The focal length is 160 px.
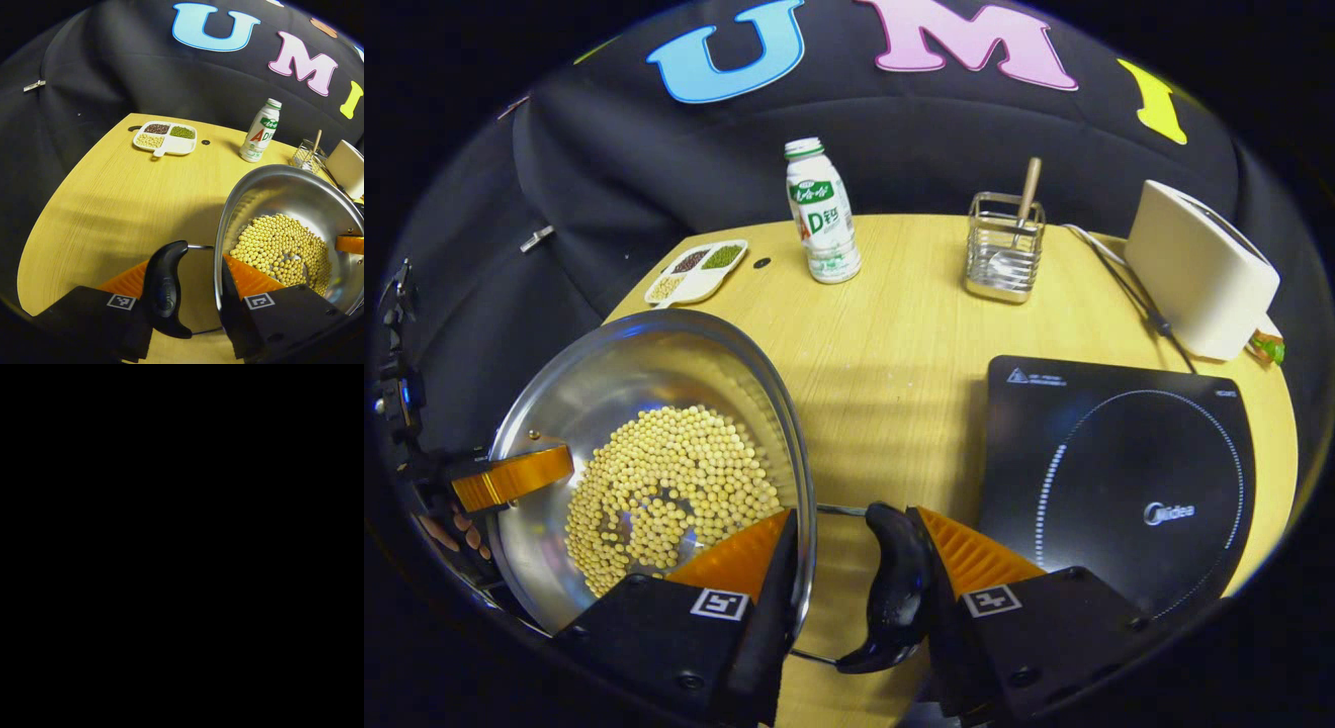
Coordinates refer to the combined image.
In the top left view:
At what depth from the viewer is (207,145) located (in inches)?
17.96

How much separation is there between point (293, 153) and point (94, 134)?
0.840 metres

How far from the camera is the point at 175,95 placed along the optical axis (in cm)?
53.2

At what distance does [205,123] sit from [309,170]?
445 mm

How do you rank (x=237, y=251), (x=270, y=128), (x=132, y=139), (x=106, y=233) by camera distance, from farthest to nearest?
(x=132, y=139)
(x=270, y=128)
(x=106, y=233)
(x=237, y=251)

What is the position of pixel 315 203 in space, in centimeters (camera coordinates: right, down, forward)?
(21.6, 4.0, 19.5)

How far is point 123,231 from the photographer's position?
229 mm

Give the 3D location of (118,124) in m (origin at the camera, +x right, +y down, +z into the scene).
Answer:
(-0.215, -0.221, 0.485)

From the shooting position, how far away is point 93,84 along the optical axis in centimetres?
44.0

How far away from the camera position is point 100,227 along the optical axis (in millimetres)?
225

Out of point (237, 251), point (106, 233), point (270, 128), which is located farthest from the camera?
point (270, 128)

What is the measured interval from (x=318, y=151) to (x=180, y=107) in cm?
53.5

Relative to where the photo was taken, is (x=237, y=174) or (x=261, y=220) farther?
(x=237, y=174)

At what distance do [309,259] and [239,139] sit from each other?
18.66 inches

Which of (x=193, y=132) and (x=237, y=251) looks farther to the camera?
(x=193, y=132)

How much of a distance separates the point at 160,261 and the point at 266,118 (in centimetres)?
39.5

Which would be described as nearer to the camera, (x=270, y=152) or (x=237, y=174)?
(x=237, y=174)

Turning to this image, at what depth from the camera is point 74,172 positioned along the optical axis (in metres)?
0.299

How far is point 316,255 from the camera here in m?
0.153

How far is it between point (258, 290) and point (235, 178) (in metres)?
0.319

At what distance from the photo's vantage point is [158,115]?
584 mm

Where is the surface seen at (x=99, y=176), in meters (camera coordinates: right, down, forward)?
(-0.170, -0.013, 0.304)

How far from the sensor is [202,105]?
0.565 meters
